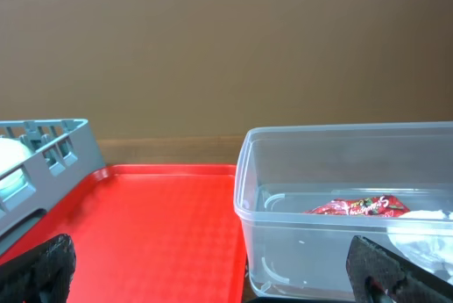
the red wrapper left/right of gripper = right
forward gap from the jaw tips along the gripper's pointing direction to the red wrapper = 214 millimeters
